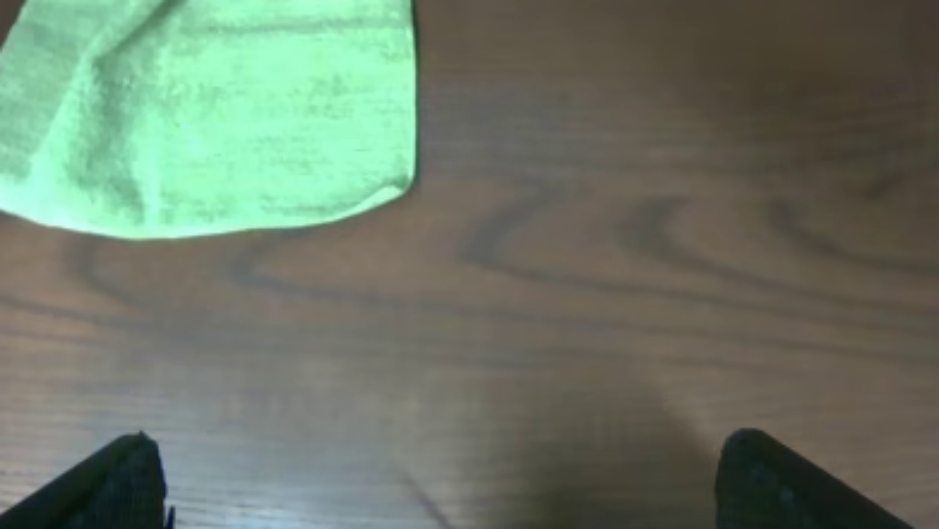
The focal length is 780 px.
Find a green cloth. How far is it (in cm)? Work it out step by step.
Position in the image: (193, 104)
Opposite edges: (20, 15), (409, 15)
Apparent span = 409 - 20 = 389 px
Physical span: about 25.3 cm
Distance = focal length * physical span / apparent span = 780 * 25.3 / 389 = 50.7 cm
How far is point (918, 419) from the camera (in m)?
0.402
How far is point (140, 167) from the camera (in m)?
0.469
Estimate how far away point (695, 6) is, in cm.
46.7
